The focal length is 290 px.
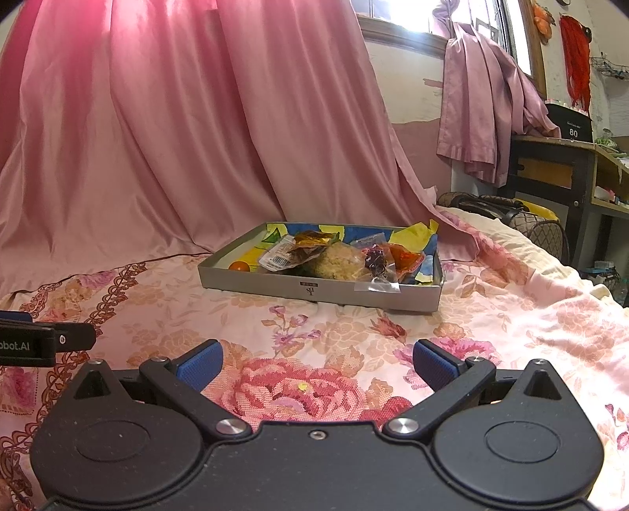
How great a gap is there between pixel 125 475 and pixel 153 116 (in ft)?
2.137

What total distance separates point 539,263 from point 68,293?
0.764 m

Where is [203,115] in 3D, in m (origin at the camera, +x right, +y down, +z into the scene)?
(-0.246, -0.336, 0.535)

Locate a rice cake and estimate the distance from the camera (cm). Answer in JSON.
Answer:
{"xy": [340, 260], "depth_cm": 41.8}

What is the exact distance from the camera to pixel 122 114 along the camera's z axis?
447 mm

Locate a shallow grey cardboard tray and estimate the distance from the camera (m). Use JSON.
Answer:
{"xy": [271, 285], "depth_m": 0.395}

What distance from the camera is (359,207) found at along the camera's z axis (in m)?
0.609

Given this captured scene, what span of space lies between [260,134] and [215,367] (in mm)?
526

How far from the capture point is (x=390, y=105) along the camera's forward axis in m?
0.691

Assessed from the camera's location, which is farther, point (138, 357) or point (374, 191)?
point (374, 191)

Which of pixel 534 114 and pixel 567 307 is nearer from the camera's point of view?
pixel 567 307

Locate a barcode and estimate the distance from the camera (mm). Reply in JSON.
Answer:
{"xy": [277, 258], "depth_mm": 418}

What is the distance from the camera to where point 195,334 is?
0.324m

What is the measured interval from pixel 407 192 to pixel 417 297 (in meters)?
0.302

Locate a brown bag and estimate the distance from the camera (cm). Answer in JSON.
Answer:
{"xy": [523, 220], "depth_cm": 50.0}

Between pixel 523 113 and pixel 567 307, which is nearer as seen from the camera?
pixel 567 307

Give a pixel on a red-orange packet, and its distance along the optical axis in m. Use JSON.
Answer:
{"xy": [407, 258], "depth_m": 0.377}

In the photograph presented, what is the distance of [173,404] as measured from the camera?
6.3cm

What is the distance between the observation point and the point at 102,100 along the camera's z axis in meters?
0.473

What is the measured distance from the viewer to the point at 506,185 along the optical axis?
79.0cm

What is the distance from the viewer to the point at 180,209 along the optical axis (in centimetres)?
57.4

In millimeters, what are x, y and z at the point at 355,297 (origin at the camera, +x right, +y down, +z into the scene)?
(47, 32, 367)

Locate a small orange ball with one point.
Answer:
(240,265)
